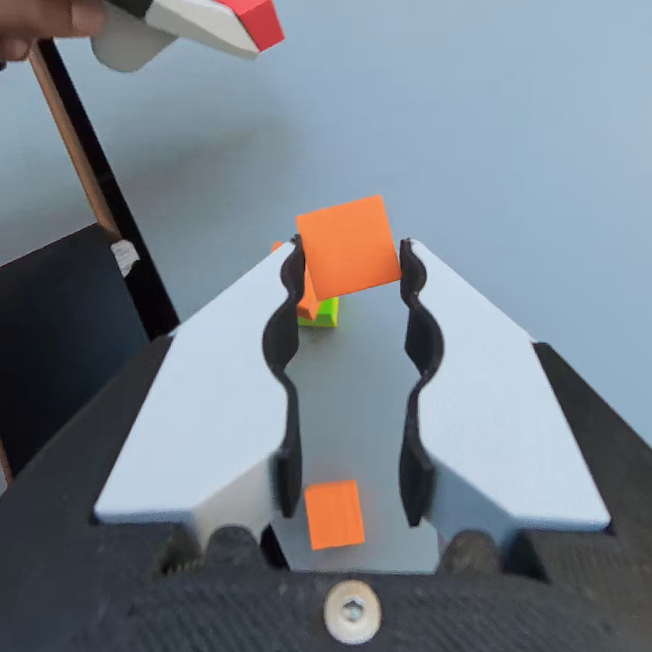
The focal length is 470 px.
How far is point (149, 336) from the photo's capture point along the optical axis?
0.953ft

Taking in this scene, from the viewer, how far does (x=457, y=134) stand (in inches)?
11.68

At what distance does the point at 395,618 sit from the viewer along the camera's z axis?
5.2 cm

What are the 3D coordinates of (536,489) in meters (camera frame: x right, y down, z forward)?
(0.030, 0.022, 0.067)

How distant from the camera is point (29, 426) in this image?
0.925ft

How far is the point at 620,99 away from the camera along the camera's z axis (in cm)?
29.2

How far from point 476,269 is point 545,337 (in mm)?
56

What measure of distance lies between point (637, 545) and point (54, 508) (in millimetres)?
76

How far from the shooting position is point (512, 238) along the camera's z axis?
281 mm

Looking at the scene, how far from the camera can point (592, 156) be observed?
0.939 ft

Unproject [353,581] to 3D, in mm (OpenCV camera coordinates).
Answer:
(4, 28, 55)

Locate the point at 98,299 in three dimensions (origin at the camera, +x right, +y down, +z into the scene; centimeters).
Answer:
(-13.3, -1.9, 29.3)

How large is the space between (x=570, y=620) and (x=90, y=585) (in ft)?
0.176

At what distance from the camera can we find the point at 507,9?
31.2 cm

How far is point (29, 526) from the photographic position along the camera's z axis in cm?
6.7
